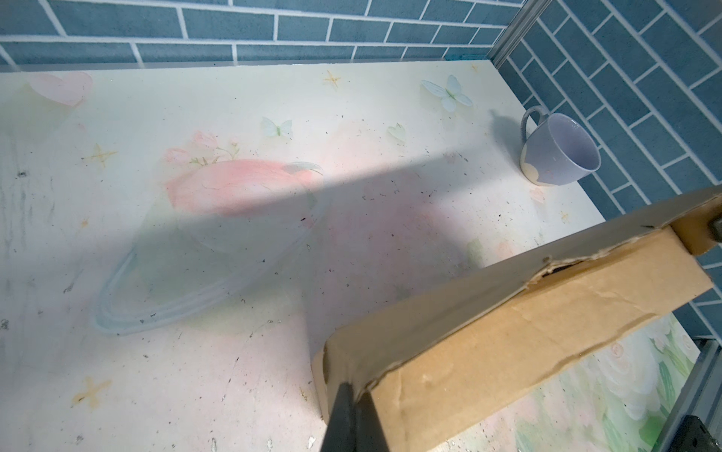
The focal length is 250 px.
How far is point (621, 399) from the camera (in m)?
0.37
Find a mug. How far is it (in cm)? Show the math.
Location: (560, 153)
Endpoints: (559, 185), (561, 113)
Apparent size = √((561 - 559)² + (185 - 113)²) = 72 px
Real size ≈ 12.4 cm
Distance from the camera = focal length · real size / apparent size = 250 · 12.4 / 72 = 43.1 cm
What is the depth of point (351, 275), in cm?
31.0
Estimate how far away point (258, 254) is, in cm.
28.4
